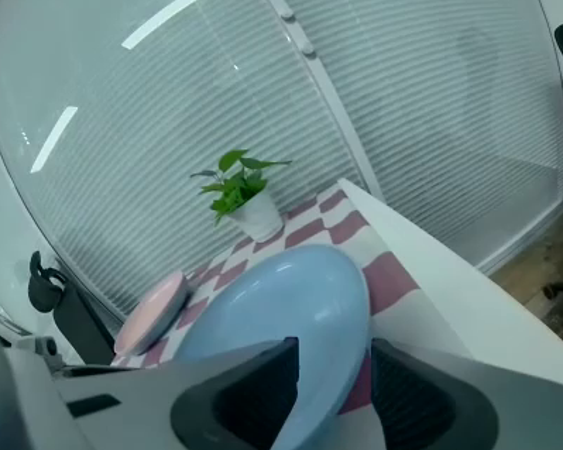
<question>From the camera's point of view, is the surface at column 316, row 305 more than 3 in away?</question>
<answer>yes</answer>
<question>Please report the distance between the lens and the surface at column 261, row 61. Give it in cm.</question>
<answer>about 48.1 cm</answer>
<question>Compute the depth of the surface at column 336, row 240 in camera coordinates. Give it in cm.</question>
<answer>about 30.1 cm</answer>
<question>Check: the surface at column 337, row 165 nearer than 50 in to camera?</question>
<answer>yes</answer>
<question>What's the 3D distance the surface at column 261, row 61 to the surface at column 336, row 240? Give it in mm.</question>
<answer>about 498 mm</answer>
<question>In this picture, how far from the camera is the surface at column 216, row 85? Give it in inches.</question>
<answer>about 20.0 in</answer>
